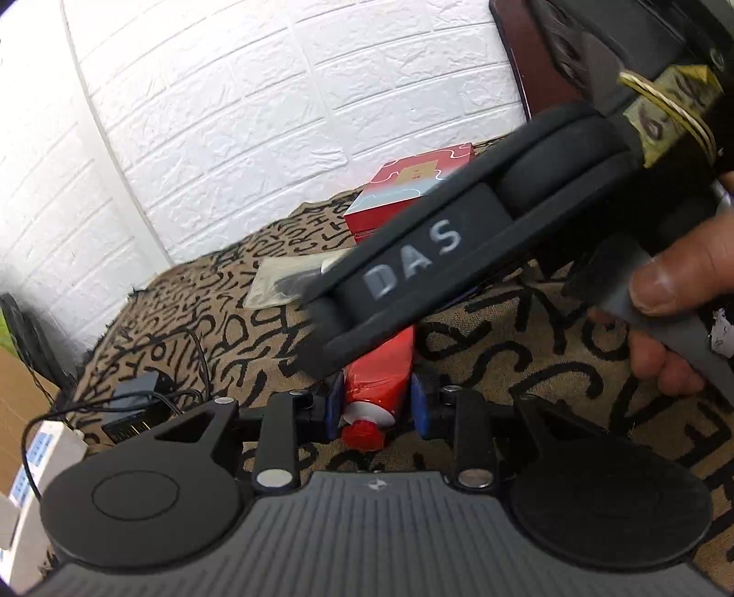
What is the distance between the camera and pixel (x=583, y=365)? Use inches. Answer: Its depth is about 5.0 in.
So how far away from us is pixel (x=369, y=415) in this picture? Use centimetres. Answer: About 12.9 cm.
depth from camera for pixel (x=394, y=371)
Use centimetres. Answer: I'd say 13.8 cm.
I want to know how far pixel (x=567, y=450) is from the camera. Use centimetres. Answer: About 6.3 cm.
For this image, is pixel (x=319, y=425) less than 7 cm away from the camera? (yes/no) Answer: no
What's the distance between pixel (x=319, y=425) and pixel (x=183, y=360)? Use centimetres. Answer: I get 20.8 cm.
